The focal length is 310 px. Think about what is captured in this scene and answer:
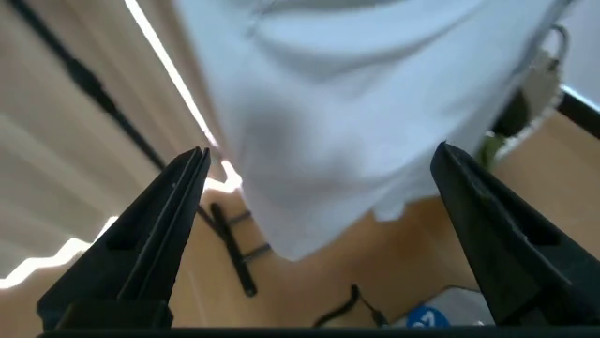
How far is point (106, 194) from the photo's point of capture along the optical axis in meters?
1.090

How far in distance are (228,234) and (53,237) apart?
2.127ft

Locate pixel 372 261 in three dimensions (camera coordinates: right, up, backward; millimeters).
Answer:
(257, -315, -1031)

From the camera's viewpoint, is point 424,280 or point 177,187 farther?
point 424,280

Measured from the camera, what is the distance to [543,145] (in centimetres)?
112.5

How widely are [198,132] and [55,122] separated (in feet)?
1.240

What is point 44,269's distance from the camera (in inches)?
47.37

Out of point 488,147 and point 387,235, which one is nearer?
point 488,147

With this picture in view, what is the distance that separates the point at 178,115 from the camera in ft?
3.092

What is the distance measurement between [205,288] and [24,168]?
658mm

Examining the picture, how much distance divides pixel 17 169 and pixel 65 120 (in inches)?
8.85

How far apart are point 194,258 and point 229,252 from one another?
0.146m

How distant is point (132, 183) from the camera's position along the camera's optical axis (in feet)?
3.699

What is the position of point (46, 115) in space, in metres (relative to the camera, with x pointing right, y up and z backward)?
(-0.645, 0.136, -0.786)

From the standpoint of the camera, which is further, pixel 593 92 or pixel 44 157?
pixel 593 92

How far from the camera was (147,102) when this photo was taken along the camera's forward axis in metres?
0.903

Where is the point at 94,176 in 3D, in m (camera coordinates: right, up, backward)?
(-0.664, -0.030, -1.003)

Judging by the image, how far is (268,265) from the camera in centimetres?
106.4

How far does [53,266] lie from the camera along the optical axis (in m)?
1.209

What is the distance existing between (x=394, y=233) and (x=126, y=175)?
966 millimetres

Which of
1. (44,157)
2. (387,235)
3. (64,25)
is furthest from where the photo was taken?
(387,235)

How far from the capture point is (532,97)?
0.843 m

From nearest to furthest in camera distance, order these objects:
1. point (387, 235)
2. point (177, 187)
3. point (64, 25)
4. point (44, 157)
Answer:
point (177, 187)
point (64, 25)
point (44, 157)
point (387, 235)
